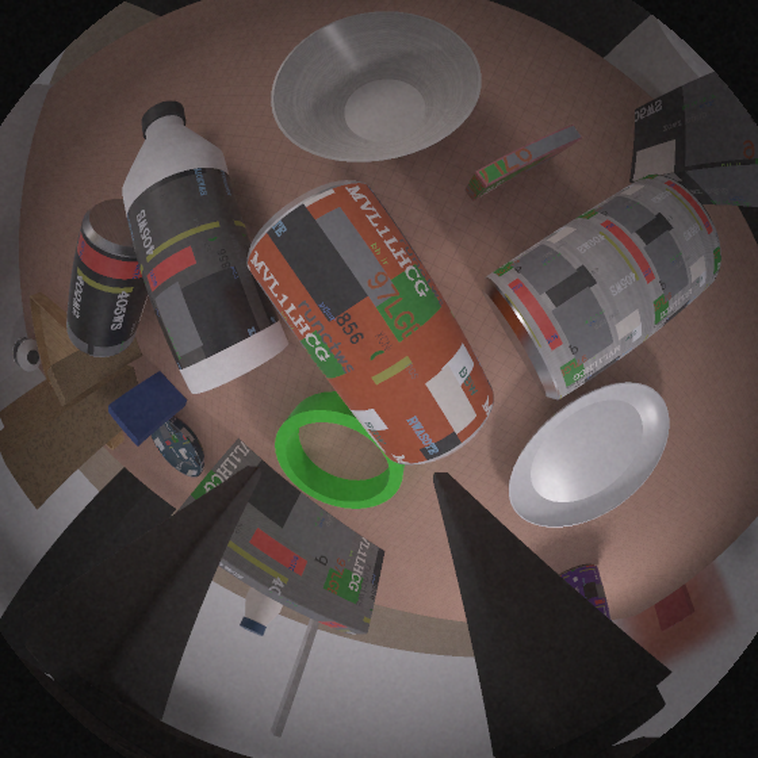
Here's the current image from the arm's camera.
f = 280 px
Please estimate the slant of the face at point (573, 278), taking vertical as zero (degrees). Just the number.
52
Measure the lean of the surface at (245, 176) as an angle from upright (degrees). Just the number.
90
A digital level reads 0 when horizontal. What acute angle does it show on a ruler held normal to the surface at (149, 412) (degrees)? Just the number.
0
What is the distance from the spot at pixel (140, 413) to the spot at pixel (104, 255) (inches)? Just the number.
5.3
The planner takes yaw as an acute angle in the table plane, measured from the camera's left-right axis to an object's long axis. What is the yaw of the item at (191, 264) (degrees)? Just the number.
72
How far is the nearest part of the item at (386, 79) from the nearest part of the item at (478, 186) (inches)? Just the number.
0.7
